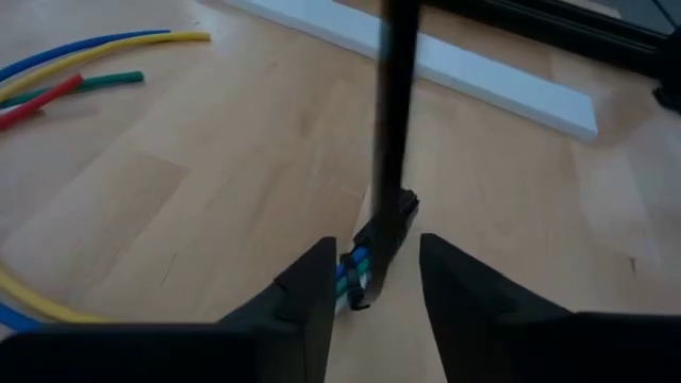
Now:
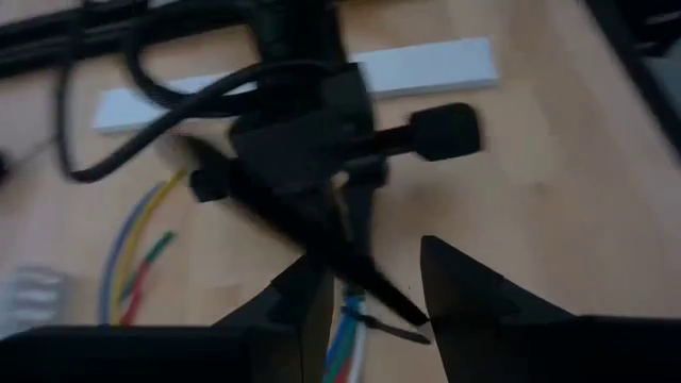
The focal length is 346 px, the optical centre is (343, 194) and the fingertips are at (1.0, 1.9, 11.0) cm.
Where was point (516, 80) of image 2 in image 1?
[620, 151]
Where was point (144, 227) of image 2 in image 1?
[109, 55]
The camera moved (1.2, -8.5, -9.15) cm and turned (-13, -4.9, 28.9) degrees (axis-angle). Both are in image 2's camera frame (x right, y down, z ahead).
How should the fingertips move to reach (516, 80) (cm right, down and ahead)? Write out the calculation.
In image 1: (620, 151)
Lens distortion: small
Corrected for the turn = (620, 151) rotated by (13, 4.9, -28.9) degrees = (617, -102)
Parallax in y = -102 - 80 = -182 px
Pixels from centre = -102 - 194 = -296 px
Depth = (focal length · move down - pixels from centre · move ahead) / parallax = (346 · (-8.5) - (-296) · (-9.15)) / (-182) = (-2941 - 2708.4) / (-182) = -5649.4 / (-182) = 31.0 cm
Right of the camera ≈ 15.7 cm
Down from the camera ≈ -10.3 cm
From the fingertips = (right, down, depth) - fingertips = (15.7, -10.3, 31.0) - (1.0, 1.9, 11.0) = (14.7, -12.2, 20.0) cm
Would the fingertips close on that exact spot? no
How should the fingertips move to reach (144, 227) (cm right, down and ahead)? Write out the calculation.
In image 1: (109, 55)
Lens distortion: small
Corrected for the turn = (109, 55) rotated by (13, 4.9, -28.9) degrees = (76, 102)
Parallax in y = 102 - 227 = -125 px
Pixels from centre = 102 - 194 = -92 px
Depth = (focal length · move down - pixels from centre · move ahead) / parallax = (346 · (-8.5) - (-92) · (-9.15)) / (-125) = (-2941 - 841.8) / (-125) = -3782.8 / (-125) = 30.3 cm
Right of the camera ≈ -17.7 cm
Down from the camera ≈ 2.9 cm
From the fingertips = (right, down, depth) - fingertips = (-17.7, 2.9, 30.3) - (1.0, 1.9, 11.0) = (-18.7, 1.0, 19.3) cm
Would the fingertips close on that exact spot? no
